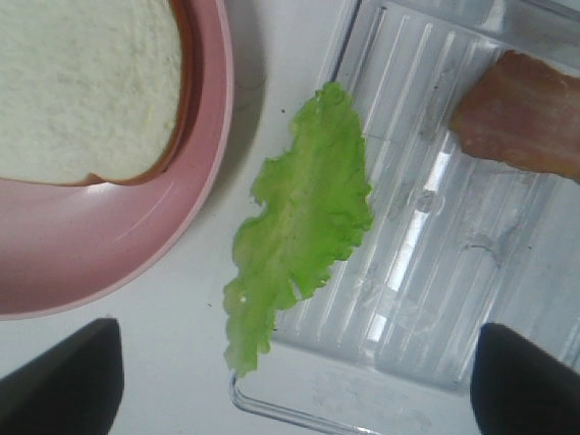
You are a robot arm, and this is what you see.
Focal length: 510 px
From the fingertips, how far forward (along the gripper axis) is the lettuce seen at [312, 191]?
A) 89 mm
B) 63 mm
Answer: A) 89 mm
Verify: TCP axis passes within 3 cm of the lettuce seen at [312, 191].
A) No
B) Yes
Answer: B) Yes
